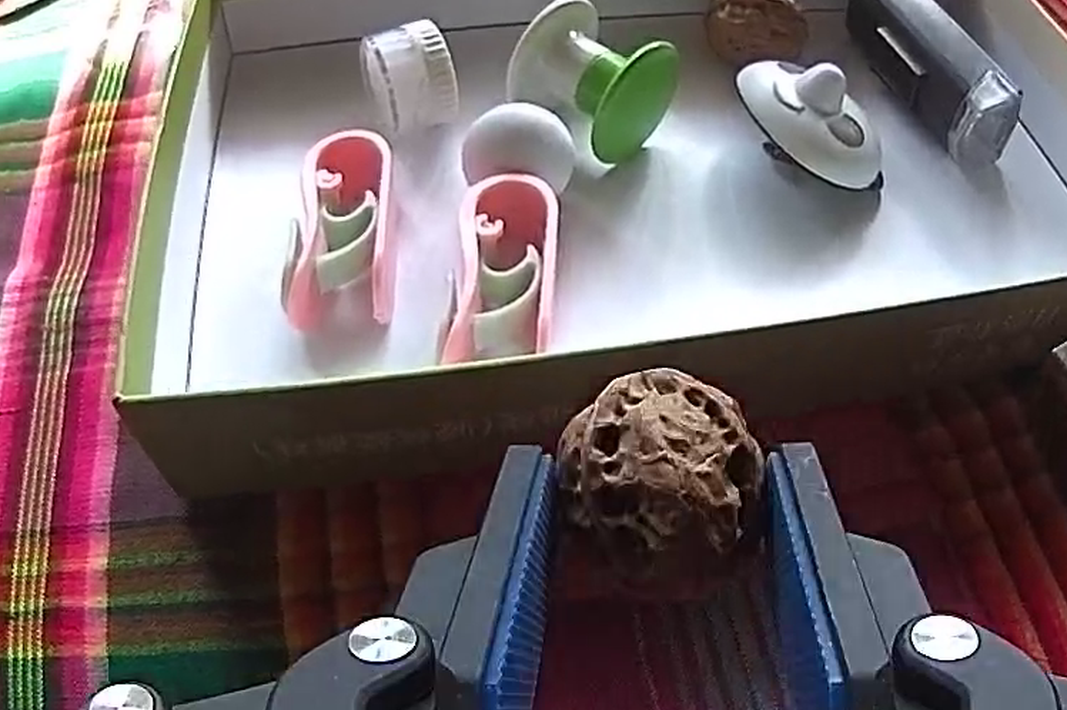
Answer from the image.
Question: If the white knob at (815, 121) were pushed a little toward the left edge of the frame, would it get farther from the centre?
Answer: no

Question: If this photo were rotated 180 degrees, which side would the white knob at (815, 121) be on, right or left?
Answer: left

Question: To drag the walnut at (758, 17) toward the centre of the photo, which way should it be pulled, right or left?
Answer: left

